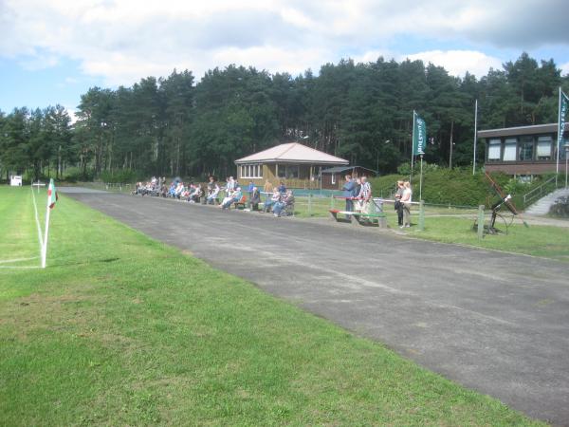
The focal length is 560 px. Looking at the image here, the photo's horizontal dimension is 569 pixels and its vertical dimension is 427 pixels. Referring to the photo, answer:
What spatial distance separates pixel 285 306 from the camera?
7020 millimetres

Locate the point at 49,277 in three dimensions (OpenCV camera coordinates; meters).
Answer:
(-3.41, 0.93, 8.17)

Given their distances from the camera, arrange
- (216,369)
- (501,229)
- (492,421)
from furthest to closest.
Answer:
(501,229)
(216,369)
(492,421)

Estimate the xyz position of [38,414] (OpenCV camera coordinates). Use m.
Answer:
(-1.66, 1.36, 3.80)

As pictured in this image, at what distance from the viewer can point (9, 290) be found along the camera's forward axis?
731 cm

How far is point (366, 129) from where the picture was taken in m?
75.4

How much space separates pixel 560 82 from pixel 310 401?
87659 millimetres

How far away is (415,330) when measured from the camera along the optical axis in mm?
6242

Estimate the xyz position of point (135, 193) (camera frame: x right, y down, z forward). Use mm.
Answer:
(-14977, -2044, 56375)

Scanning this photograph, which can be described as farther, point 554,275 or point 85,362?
point 554,275

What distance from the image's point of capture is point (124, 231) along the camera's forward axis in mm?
16156

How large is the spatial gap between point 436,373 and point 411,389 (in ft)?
1.95

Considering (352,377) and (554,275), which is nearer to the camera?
(352,377)

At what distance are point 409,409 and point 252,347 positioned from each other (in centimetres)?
169

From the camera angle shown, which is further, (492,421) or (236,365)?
(236,365)

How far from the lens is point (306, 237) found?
16094mm

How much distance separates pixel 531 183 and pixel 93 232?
95.3ft

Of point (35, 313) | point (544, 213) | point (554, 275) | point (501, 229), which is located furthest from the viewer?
point (544, 213)

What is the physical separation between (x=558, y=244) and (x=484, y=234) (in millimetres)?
2299

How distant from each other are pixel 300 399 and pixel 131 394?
1239mm

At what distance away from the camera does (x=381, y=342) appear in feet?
19.0

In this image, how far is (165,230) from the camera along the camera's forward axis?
17.5 meters

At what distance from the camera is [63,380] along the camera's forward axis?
4.32 m
